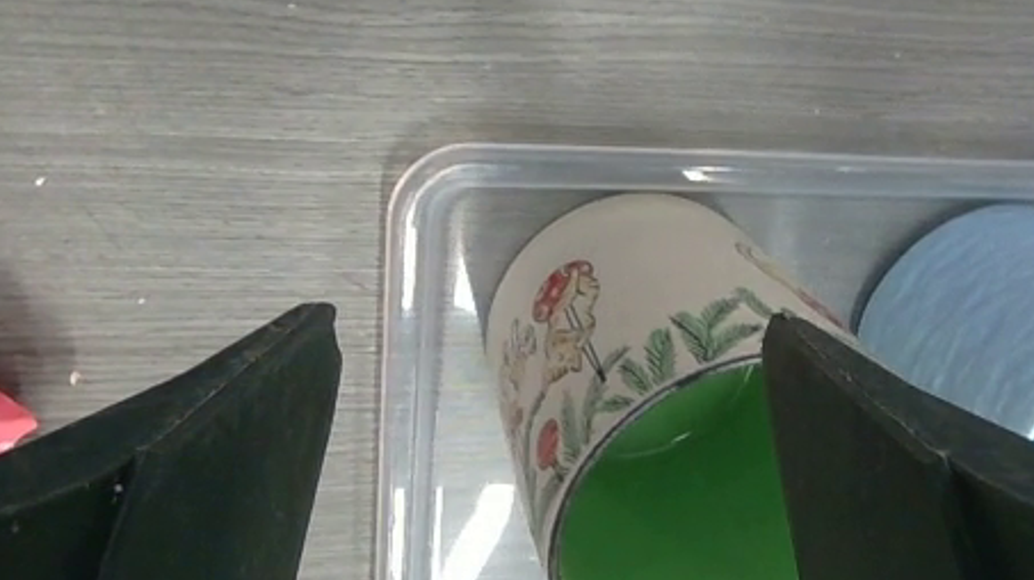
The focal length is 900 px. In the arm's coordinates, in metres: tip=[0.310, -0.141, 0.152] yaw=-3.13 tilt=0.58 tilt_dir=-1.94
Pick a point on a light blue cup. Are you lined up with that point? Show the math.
Light blue cup: at (1010, 311)
Going straight down, the gripper lands at: (448, 129)
Error right in the image ≈ 0.167 m
Error up in the image ≈ -0.053 m
Image right, in the arm's axes = (cos(yaw), sin(yaw)) = (cos(-3.13), sin(-3.13)) = (-1.000, -0.012)
Image up, in the arm's axes = (-sin(yaw), cos(yaw)) = (0.012, -1.000)
Move = error right * image right + error up * image up = 0.167 * (-1.000, -0.012) + (-0.053) * (0.012, -1.000) = (-0.168, 0.051) m
Target = tip + move = (0.310, -0.141) + (-0.168, 0.051) = (0.142, -0.090) m
Distance to move = sqrt((-0.168)^2 + 0.051^2) = 0.176 m
Lined up (within 0.02 m)? 0.176 >= 0.02, so no
